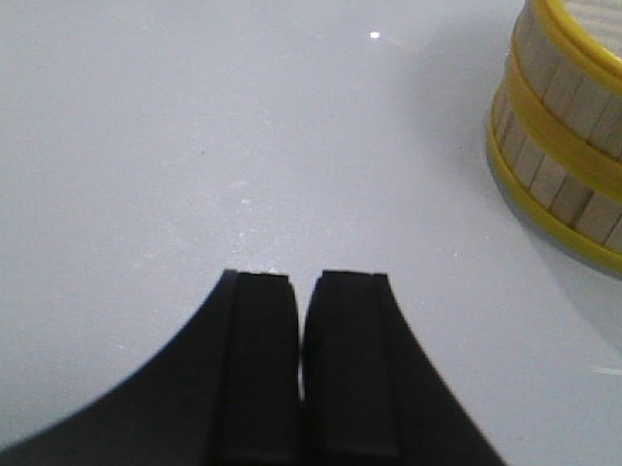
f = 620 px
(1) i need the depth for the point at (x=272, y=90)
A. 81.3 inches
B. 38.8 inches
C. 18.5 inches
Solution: C
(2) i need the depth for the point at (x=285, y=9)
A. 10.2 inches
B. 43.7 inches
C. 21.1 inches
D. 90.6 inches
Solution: C
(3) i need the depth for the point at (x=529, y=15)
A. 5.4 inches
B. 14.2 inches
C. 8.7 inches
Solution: B
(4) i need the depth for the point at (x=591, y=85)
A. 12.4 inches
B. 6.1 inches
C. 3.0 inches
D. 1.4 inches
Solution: A
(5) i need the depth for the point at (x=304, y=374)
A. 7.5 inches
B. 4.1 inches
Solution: B
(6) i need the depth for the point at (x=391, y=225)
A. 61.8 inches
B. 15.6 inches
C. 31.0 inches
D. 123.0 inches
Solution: B
